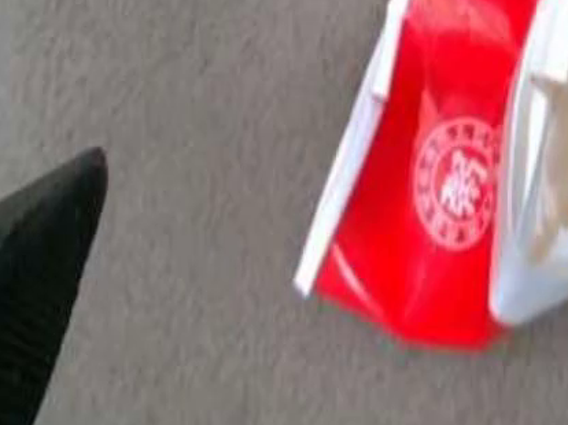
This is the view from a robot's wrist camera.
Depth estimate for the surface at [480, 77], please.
About 8.6 inches
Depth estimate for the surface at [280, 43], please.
About 10.7 inches
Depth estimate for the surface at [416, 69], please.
About 9.0 inches
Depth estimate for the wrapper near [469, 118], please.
About 8.7 inches
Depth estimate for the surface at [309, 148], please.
About 10.4 inches
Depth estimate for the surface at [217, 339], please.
About 10.3 inches
